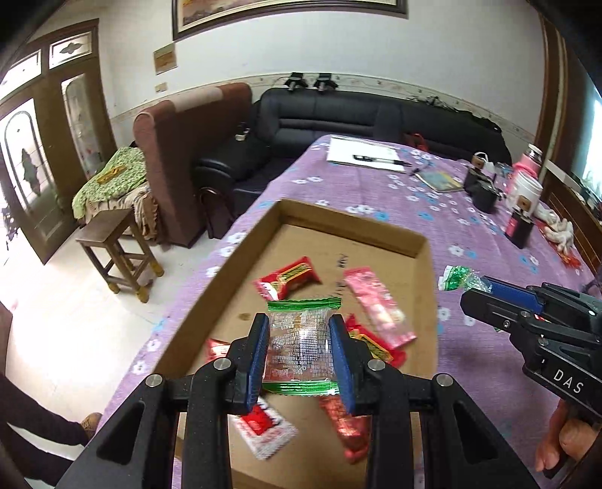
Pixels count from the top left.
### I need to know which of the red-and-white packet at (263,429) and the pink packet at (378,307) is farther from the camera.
the pink packet

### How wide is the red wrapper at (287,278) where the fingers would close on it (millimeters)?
about 28 millimeters

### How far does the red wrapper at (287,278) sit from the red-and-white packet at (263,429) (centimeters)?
about 14.2 centimeters

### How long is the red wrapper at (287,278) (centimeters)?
about 6.0 centimeters

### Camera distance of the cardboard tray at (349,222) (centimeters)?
about 28.3 centimeters

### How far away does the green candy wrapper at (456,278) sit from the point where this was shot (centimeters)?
about 12.7 centimeters

